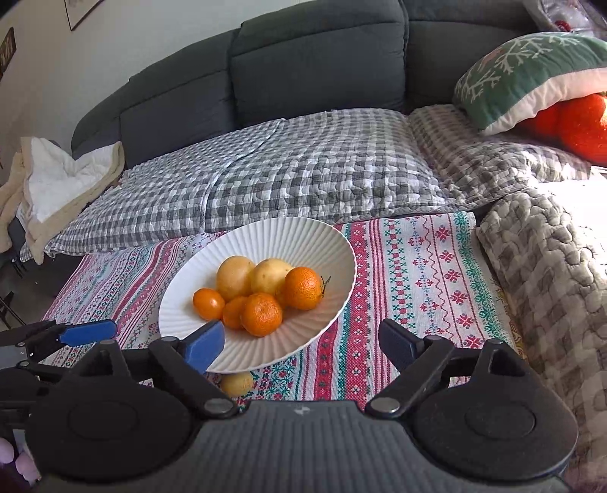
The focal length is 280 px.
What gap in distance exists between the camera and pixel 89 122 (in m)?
1.058

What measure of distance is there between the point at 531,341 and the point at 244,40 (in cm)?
108.2

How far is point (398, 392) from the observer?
61 millimetres

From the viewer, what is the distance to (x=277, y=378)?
0.747ft

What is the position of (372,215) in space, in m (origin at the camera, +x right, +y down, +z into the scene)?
(0.088, -0.052, 0.339)

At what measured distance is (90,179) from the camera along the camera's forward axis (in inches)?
38.03

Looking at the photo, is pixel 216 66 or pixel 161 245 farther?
pixel 216 66

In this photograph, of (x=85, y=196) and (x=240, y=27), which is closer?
(x=240, y=27)

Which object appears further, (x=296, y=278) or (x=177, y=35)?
(x=177, y=35)

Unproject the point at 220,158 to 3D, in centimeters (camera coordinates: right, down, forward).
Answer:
(-17.6, -21.8, 57.7)

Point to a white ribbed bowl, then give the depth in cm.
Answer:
[296,243], 32.5 cm

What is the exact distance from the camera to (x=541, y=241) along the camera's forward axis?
0.617 ft

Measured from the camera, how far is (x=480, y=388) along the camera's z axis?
55 millimetres

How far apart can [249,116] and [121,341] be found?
794 millimetres

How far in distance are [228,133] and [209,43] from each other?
1.440 ft

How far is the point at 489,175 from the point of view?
28.0 cm

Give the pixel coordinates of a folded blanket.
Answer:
(57, 190)

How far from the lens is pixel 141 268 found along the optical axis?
42.6 cm

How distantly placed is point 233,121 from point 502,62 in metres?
0.834
